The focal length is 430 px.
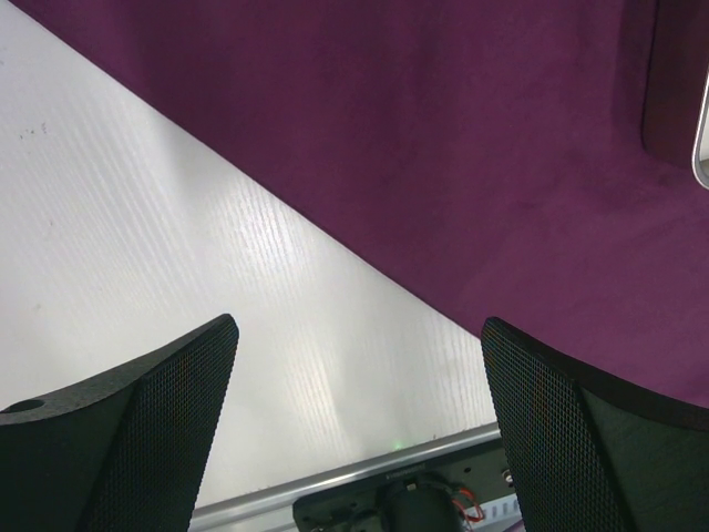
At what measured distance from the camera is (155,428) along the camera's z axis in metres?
0.092

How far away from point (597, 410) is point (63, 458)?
0.089m

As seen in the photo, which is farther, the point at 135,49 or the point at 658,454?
the point at 135,49

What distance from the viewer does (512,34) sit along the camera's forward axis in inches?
8.72

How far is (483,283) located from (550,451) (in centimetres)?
20.1

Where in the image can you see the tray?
(702, 144)

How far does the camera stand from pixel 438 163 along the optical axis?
0.247 metres

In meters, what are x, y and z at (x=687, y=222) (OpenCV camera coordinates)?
(0.229, -0.033, 0.301)

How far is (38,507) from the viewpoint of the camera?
6.1cm

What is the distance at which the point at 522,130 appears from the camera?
24.7cm

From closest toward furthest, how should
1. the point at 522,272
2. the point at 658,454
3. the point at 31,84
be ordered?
the point at 658,454 < the point at 31,84 < the point at 522,272

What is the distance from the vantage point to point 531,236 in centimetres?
28.2

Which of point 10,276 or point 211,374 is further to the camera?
point 10,276

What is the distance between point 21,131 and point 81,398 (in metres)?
0.185

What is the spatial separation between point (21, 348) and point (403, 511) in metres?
0.287

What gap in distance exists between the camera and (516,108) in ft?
0.787

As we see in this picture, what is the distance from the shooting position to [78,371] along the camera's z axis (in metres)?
0.265

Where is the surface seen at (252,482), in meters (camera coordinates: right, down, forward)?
(-0.087, 0.169, 0.340)
